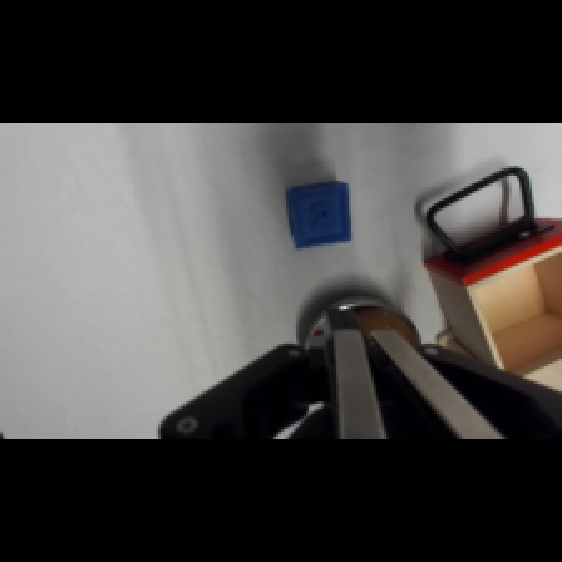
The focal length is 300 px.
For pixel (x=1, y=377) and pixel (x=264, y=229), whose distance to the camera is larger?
Pixel (x=1, y=377)
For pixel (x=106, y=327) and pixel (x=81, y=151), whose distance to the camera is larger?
Pixel (x=106, y=327)
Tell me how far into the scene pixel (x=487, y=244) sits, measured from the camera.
11.7 inches
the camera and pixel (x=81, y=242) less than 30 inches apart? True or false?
True
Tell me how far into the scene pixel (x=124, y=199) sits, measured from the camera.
12.8 inches
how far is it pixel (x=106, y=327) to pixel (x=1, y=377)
6.4 inches
